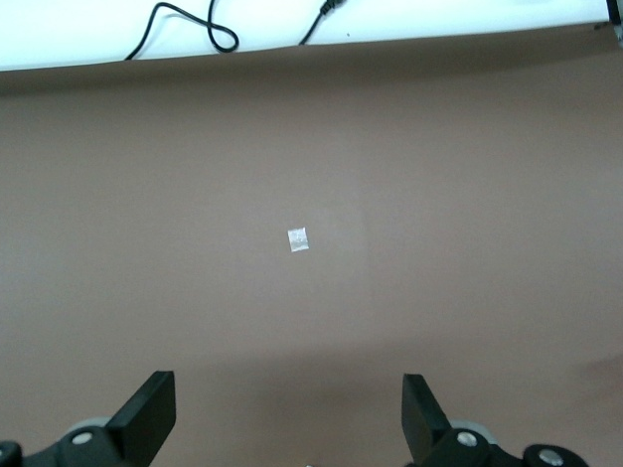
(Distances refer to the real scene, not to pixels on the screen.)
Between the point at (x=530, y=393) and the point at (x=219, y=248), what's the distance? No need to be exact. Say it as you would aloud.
forty-six centimetres

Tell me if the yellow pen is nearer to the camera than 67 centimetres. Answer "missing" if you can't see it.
missing

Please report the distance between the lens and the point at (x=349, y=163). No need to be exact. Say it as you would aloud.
fifty-four centimetres

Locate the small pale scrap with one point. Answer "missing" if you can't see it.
(x=298, y=238)

